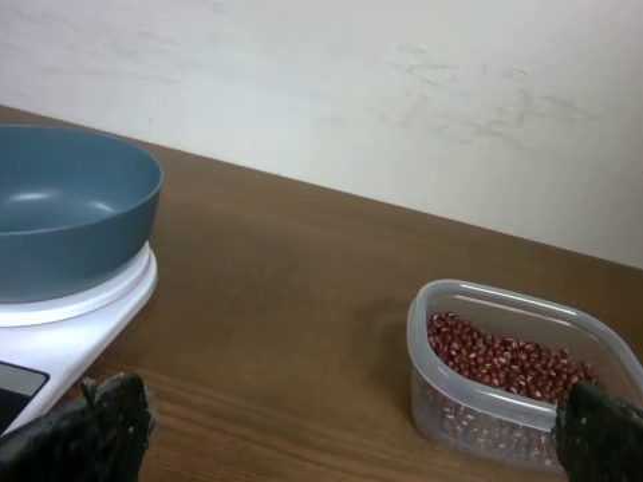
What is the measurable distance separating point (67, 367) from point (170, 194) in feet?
0.95

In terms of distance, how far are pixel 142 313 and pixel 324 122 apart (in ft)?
1.16

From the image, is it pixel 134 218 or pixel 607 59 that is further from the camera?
pixel 607 59

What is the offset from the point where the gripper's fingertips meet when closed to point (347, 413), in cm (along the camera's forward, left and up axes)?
(20.6, -1.0, -8.5)

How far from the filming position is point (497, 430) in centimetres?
25.4

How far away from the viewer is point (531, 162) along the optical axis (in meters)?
0.56

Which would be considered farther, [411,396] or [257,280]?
[257,280]

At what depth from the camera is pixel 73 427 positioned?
7.5cm

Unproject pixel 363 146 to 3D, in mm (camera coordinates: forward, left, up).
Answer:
(593, -59, 129)

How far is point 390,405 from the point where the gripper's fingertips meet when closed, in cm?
23.9

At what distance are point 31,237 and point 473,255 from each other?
45.3 centimetres

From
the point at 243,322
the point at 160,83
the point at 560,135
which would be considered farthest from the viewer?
the point at 160,83

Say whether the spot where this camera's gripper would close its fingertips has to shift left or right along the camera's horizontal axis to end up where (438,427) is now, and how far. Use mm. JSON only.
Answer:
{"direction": "right", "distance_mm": 68}

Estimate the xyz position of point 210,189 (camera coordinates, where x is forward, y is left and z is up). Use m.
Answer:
(0.559, 0.137, 0.065)

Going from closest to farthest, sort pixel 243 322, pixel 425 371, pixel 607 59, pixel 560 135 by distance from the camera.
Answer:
pixel 425 371
pixel 243 322
pixel 607 59
pixel 560 135

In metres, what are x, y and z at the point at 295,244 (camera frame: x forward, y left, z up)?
(0.483, 0.027, -0.004)

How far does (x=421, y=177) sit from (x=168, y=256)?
0.35 metres

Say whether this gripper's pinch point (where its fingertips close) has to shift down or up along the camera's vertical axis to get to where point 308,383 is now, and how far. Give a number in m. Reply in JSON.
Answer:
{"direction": "down", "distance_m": 0.069}

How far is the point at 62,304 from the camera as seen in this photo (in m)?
0.29

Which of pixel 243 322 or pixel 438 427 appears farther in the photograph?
pixel 243 322

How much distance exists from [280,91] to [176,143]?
178 millimetres

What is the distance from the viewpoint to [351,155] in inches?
23.73

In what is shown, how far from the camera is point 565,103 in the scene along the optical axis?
51.6 centimetres

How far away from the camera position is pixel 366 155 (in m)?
0.60

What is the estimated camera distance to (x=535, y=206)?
0.58m

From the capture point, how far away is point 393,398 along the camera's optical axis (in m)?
0.32

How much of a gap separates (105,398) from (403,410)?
26.4cm
